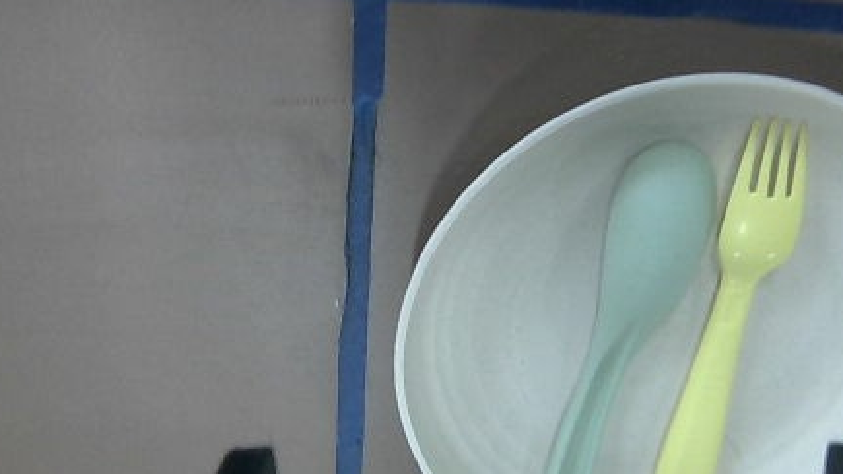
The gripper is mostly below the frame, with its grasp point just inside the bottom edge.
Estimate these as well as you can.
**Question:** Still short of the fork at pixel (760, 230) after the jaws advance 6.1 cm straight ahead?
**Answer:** Yes

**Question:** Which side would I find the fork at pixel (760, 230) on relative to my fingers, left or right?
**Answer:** Right

